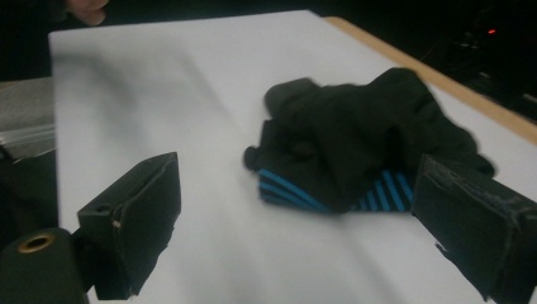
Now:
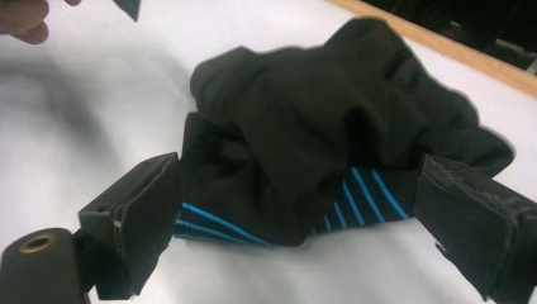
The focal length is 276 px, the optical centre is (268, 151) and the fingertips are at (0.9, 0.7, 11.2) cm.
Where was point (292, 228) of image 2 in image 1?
[345, 198]
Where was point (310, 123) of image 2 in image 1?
[362, 133]
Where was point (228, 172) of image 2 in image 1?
[300, 160]
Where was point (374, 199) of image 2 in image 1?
[398, 193]
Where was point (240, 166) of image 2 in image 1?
[308, 157]
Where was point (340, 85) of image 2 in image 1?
[382, 112]
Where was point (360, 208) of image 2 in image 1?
[387, 198]
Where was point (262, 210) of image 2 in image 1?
[324, 186]
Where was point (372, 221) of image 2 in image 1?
[394, 209]
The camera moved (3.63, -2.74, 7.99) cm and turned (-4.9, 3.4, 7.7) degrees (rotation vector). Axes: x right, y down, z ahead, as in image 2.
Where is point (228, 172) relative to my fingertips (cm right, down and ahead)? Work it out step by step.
In image 1: (300, 160)
Lens distortion: small
Without the rotation = (300, 160) rotated by (4.9, -3.4, -7.7) degrees = (283, 133)
Parallax in x = 283 - 228 = 55 px
Pixels from centre = 283 - 268 = 15 px
Depth = (focal length * move right - pixels from centre * move ahead) / parallax = (276 * 3.63 - 15 * 7.99) / 55 = (1001.88 - 119.85) / 55 = 882.03 / 55 = 16.0 cm
Right of the camera = (x - centre x) * depth / focal length = (228 - 268) * 16.0 / 276 = -2.3 cm
Down from the camera = (y - centre y) * depth / focal length = (172 - 151) * 16.0 / 276 = 1.2 cm
Offset = (right, down, depth) - fingertips = (-2.3, 1.2, 16.0) - (0.9, 0.7, 11.2) = (-3.2, 0.5, 4.8) cm
If I closed now, would that point be between the fingertips? no
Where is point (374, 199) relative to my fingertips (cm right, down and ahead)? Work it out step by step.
In image 1: (398, 193)
Lens distortion: small
Without the rotation = (398, 193) rotated by (4.9, -3.4, -7.7) degrees = (380, 152)
Parallax in y = 152 - 199 = -47 px
Pixels from centre = 152 - 151 = 1 px
Depth = (focal length * move down - pixels from centre * move ahead) / parallax = (276 * (-2.74) - 1 * 7.99) / (-47) = (-756.24 - 7.99) / (-47) = -764.23 / (-47) = 16.3 cm
Right of the camera = (x - centre x) * depth / focal length = (374 - 268) * 16.3 / 276 = 6.3 cm
Down from the camera = (y - centre y) * depth / focal length = (199 - 151) * 16.3 / 276 = 2.8 cm
Offset = (right, down, depth) - fingertips = (6.3, 2.8, 16.3) - (0.9, 0.7, 11.2) = (5.4, 2.1, 5.1) cm
If I closed now, would that point be between the fingertips? no
